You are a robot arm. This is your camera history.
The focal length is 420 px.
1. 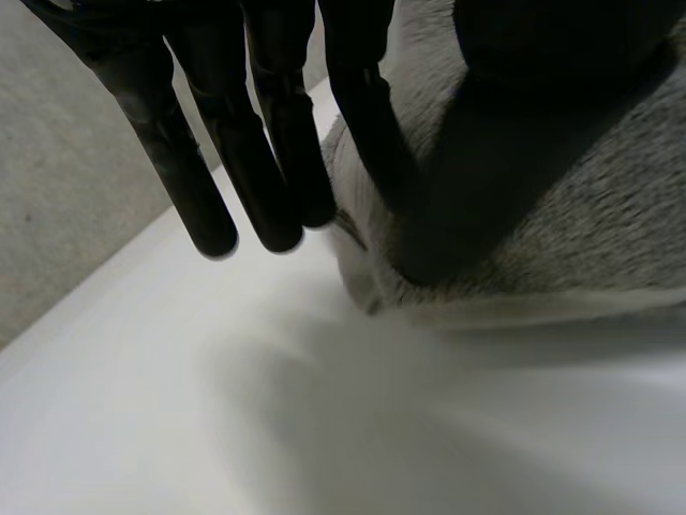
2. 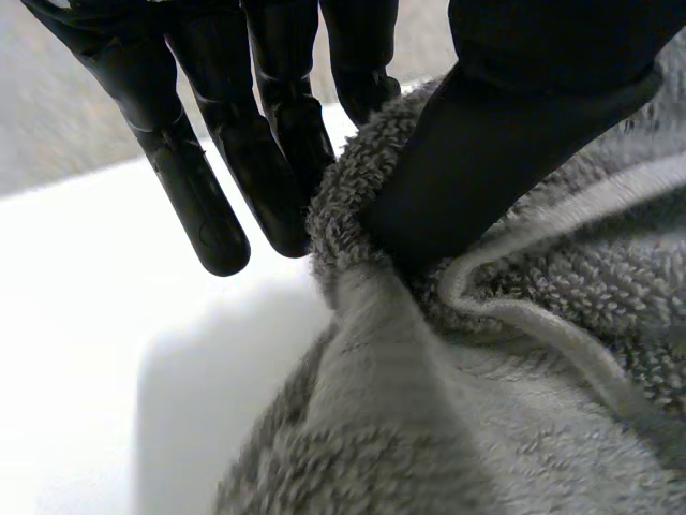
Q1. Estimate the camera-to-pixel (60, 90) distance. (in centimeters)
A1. ~46.0 centimeters

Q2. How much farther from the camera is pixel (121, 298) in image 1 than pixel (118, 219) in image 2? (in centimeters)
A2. 7.5 centimeters

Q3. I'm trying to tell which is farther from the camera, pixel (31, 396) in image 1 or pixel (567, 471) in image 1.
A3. Pixel (31, 396) in image 1

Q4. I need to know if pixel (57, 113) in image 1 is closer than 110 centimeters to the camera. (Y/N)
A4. Y

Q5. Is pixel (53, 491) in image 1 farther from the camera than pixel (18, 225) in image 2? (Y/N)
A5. N

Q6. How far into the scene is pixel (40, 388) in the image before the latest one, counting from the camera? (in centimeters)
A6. ~36.1 centimeters

